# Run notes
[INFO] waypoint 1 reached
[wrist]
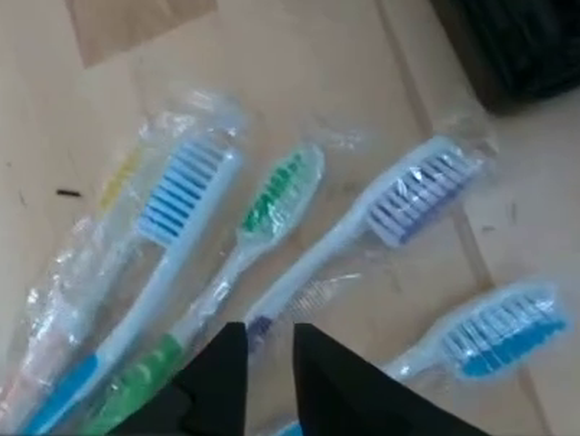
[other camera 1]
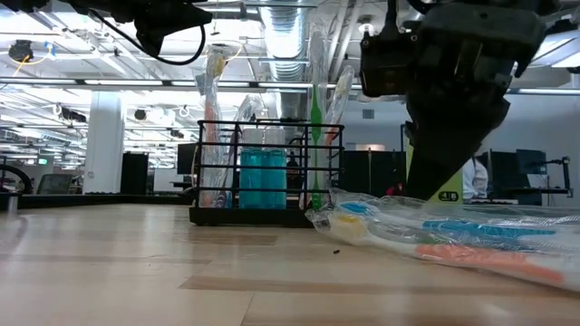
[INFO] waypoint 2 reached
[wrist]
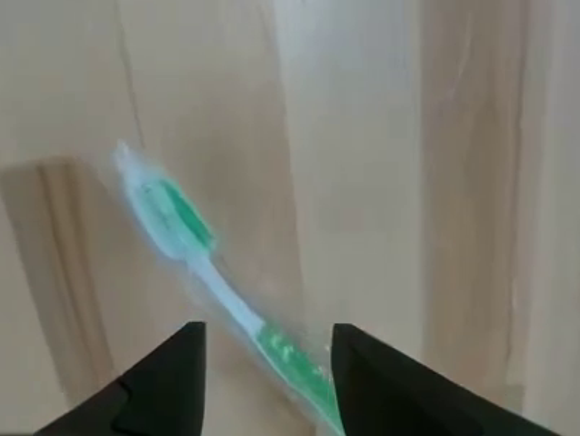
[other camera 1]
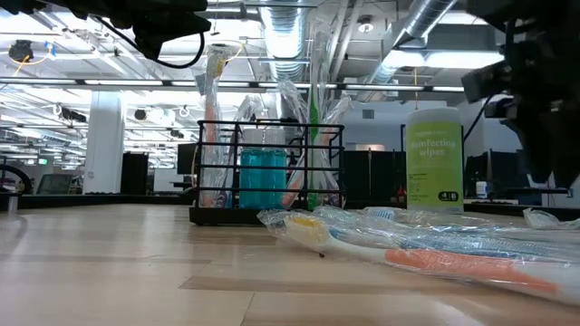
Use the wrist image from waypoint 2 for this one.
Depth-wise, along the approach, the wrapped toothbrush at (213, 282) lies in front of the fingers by 48 mm.
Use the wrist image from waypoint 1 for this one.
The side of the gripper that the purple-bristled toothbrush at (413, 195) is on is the right.
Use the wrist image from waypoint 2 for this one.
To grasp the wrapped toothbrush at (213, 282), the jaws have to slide left.
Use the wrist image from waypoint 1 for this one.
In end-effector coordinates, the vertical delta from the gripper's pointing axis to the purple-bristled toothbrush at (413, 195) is 29 mm up.
